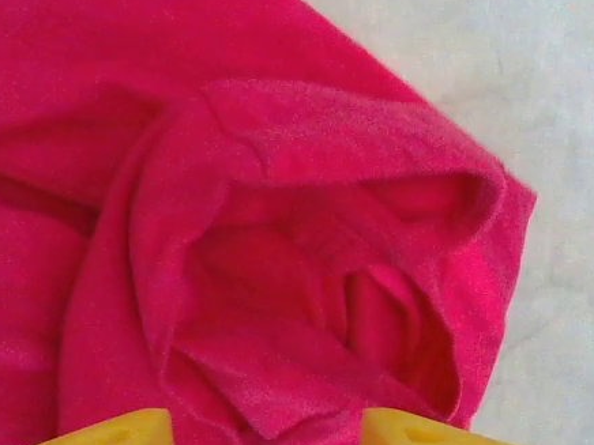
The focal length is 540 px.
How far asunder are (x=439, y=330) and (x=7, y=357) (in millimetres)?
176

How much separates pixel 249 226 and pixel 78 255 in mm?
61

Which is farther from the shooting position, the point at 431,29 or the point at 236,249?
the point at 431,29

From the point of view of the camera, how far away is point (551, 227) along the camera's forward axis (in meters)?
0.374

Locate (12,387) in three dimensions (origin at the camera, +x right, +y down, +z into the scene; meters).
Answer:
(-0.091, 0.053, 0.164)

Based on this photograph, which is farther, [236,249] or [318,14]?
[318,14]

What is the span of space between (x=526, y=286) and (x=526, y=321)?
25mm

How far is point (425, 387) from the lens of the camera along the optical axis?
0.244 m

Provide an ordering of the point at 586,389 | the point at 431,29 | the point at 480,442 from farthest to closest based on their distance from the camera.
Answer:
the point at 586,389 > the point at 431,29 > the point at 480,442

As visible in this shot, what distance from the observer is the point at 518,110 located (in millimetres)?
335

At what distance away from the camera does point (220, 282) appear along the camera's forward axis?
195 millimetres

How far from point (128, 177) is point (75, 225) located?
2.9cm

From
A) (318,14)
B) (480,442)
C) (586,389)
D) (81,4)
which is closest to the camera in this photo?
(480,442)

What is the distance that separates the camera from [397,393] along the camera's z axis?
20.7 centimetres

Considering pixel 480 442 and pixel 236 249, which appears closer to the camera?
pixel 480 442

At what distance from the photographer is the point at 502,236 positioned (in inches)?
11.68

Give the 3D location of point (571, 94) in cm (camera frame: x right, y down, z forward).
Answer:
(18.3, -8.6, 37.0)

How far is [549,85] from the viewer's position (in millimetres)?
353

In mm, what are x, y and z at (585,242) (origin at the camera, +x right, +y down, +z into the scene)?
(212, 15, 406)

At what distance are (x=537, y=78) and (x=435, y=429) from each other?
316mm

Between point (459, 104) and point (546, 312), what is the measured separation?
0.176m

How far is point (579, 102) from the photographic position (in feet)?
1.239

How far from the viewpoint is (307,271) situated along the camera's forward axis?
213 mm
